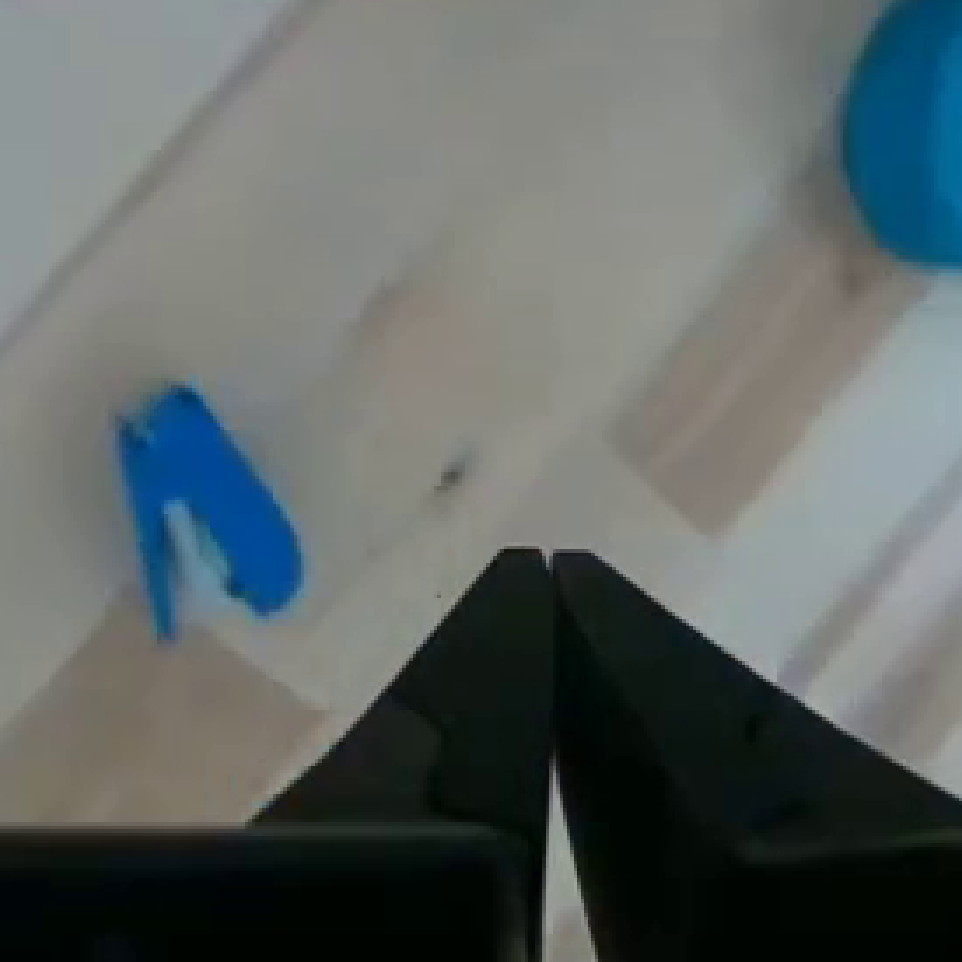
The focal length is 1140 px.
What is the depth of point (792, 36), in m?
0.218
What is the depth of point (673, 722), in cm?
7.0
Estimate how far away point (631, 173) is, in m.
0.213
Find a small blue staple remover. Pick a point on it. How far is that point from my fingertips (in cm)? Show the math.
Where the fingertips would meet: pixel (553, 599), depth ≈ 11.0 cm
Small blue staple remover: pixel (197, 515), depth ≈ 18.5 cm
Forward = object depth - fingertip depth = 18.5 - 11.0 = 7.5 cm
Right of the fingertips ≈ -5.1 cm
Down from the fingertips ≈ 0.0 cm
Straight-line distance = √(forward² + right² + down²) = √(7.5² + (-5.1)² + 0.0²) = 9.1 cm
